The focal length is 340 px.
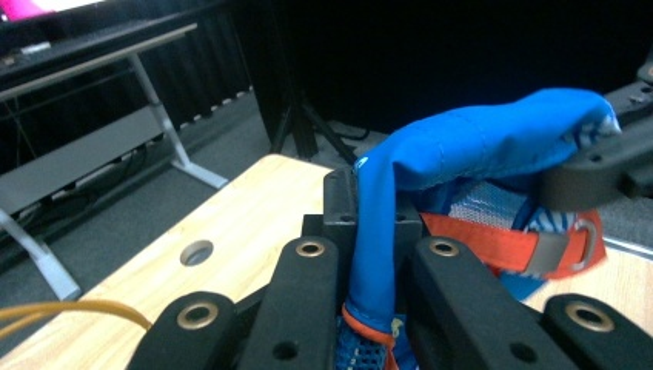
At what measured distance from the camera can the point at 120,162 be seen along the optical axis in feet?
6.621

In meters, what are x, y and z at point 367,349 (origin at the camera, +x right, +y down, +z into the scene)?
(0.009, 0.038, 0.078)

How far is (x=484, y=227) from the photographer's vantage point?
11.9cm

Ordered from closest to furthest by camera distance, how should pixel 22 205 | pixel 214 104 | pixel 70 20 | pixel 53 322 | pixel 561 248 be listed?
1. pixel 561 248
2. pixel 53 322
3. pixel 22 205
4. pixel 70 20
5. pixel 214 104

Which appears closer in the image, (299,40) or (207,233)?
(207,233)

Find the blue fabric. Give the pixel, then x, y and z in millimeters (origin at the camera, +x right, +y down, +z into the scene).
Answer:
[478,142], at (41, -12, 91)

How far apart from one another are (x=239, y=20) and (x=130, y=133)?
0.772 meters

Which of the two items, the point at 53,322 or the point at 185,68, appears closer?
the point at 53,322

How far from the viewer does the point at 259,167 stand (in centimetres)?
64.1

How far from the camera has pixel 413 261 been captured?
0.075m

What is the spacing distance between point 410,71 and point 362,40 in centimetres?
24.4

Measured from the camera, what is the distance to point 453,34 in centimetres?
118.5

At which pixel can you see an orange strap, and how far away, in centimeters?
(492, 244), 12.0 centimeters

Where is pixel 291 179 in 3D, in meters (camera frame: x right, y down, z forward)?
(-0.062, -0.011, 0.593)

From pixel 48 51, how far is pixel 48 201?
1.009m

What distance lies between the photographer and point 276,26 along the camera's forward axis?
51.24 inches

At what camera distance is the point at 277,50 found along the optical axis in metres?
1.373

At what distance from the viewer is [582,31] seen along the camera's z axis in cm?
96.8

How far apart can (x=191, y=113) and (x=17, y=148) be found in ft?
3.197
